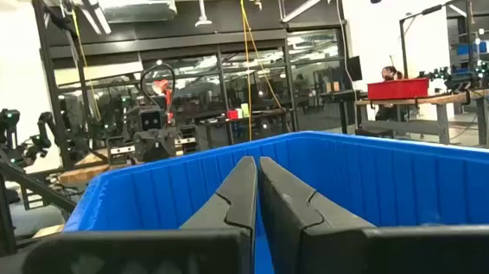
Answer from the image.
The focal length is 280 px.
my fingertips and the bin @ (404, 183), less than 300 millimeters apart?
=> no
